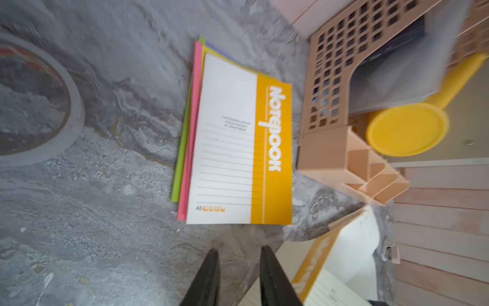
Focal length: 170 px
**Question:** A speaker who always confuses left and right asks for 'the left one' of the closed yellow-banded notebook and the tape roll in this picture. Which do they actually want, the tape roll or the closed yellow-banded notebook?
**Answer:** the closed yellow-banded notebook

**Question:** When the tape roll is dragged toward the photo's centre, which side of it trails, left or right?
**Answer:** left

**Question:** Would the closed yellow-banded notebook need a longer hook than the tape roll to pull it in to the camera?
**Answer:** yes

